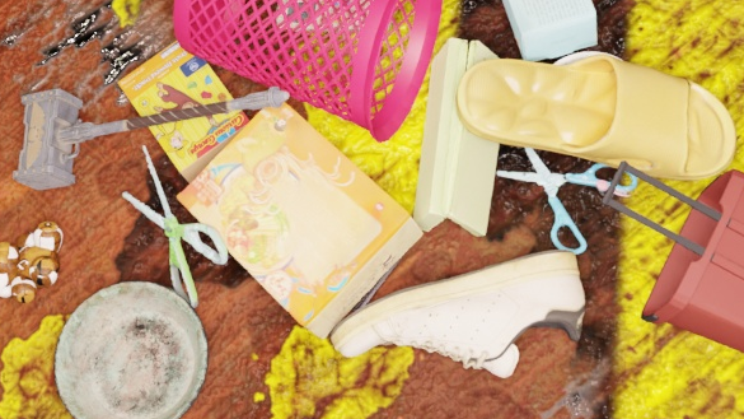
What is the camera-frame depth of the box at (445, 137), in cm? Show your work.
Edges: (453, 37), (429, 231)
Actual size parallel to the image plane ≈ 19.2 cm
Apparent size = √((453 − 429)² + (231 − 37)²) = 195 px
Focal length ≈ 1170 px
Depth = focal length × actual size ÷ apparent size = 1170 × 19.2 ÷ 195 = 115.2 cm
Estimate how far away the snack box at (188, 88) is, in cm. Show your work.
Edges: (146, 60), (214, 155)
Actual size parallel to the image plane ≈ 12.2 cm
Apparent size = √((214 − 146)² + (155 − 60)²) = 117 px
Depth = focal length × actual size ÷ apparent size = 1170 × 12.2 ÷ 117 = 122.0 cm
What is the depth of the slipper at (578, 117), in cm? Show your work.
Edges: (460, 80), (735, 140)
Actual size parallel to the image plane ≈ 26.2 cm
Apparent size = √((735 − 460)² + (140 − 80)²) = 281 px
Depth = focal length × actual size ÷ apparent size = 1170 × 26.2 ÷ 281 = 109.1 cm
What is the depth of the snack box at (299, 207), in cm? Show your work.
Edges: (226, 143), (373, 291)
Actual size parallel to the image plane ≈ 20.3 cm
Apparent size = √((373 − 226)² + (291 − 143)²) = 209 px
Depth = focal length × actual size ÷ apparent size = 1170 × 20.3 ÷ 209 = 113.6 cm
